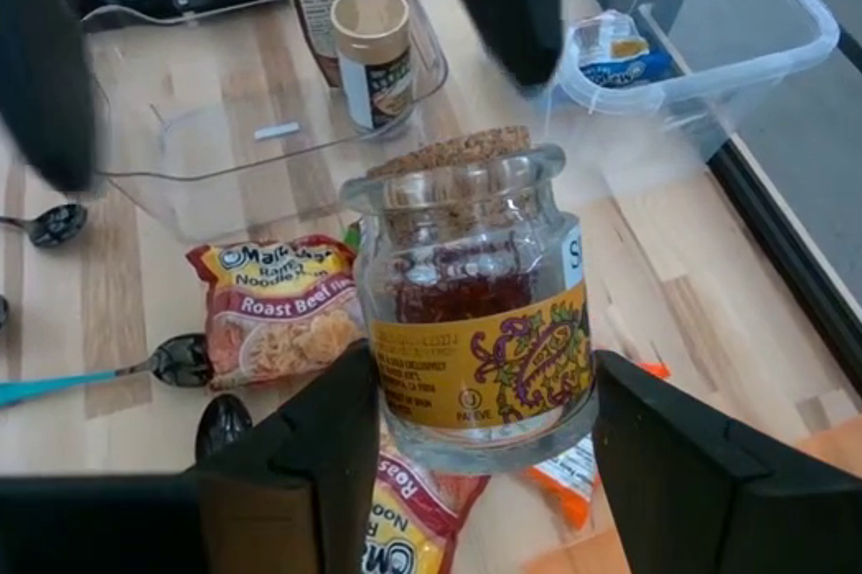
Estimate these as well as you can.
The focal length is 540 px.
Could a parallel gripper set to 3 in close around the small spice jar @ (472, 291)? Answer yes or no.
Yes.
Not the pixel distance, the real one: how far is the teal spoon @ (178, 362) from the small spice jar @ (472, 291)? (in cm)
About 35.1 cm.
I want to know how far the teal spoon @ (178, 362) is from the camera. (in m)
About 0.375 m.
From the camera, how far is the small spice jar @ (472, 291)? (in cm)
I'd say 8.3 cm.
